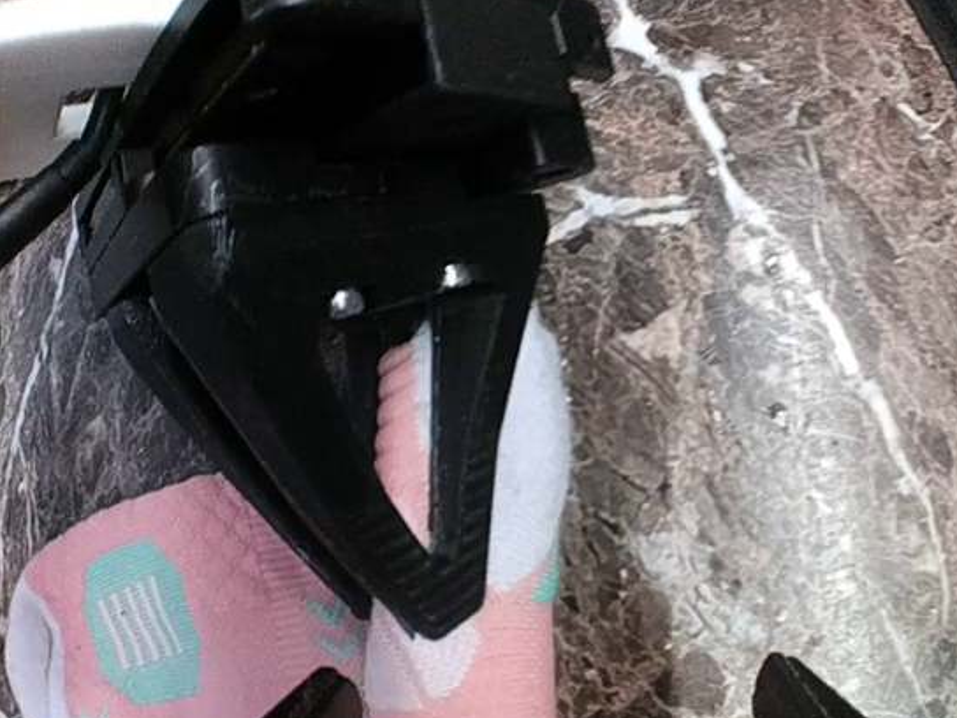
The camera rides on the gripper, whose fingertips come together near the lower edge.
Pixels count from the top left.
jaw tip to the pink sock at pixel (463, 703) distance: 2 cm
